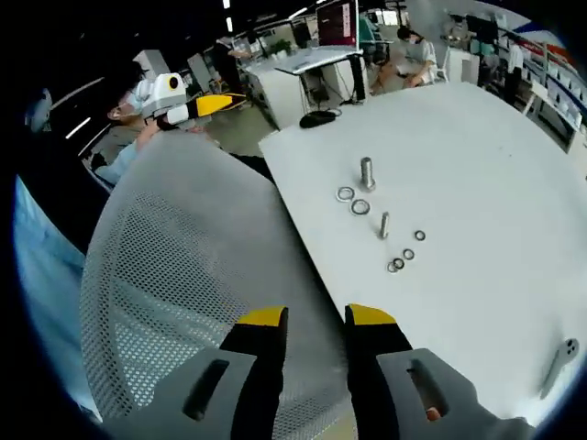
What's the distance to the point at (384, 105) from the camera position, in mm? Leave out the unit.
525
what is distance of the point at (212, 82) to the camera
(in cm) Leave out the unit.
342
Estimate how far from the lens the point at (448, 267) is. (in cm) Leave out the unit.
23
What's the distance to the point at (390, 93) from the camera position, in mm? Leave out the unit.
578
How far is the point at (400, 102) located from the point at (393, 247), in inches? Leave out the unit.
22
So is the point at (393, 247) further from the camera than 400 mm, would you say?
No.
